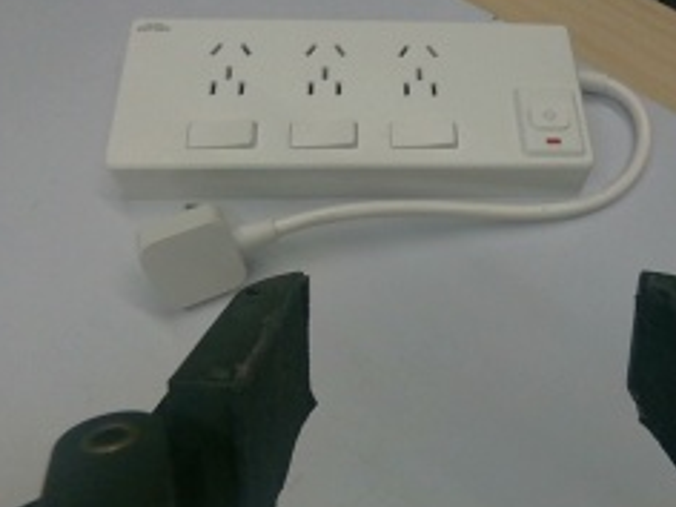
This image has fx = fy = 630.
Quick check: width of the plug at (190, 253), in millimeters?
Something like 36 millimeters.
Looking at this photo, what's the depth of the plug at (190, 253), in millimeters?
It's about 242 millimeters away.
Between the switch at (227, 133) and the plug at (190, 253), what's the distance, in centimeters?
Somewhere around 6.0 centimeters.
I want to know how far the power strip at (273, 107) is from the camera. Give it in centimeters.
Around 27.9 centimeters.
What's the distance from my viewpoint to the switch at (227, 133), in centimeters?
27.0 centimeters or so.
